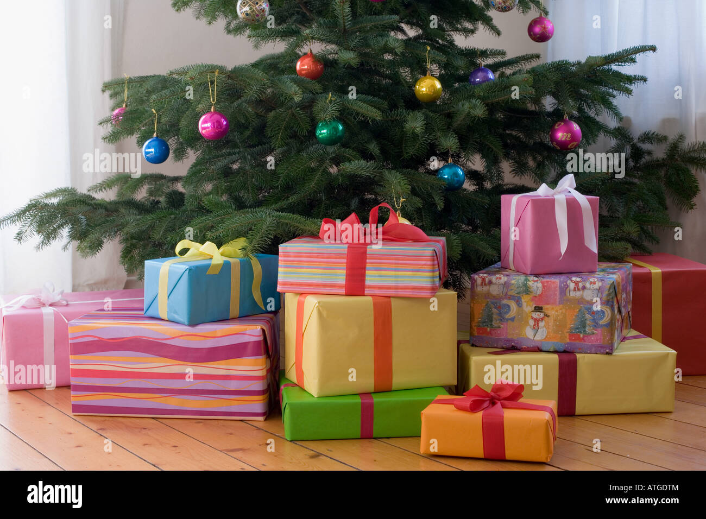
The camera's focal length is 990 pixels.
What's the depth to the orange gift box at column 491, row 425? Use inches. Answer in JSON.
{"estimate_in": 66.8}
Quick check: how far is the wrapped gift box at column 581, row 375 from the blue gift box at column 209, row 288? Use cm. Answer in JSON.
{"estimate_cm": 74.2}
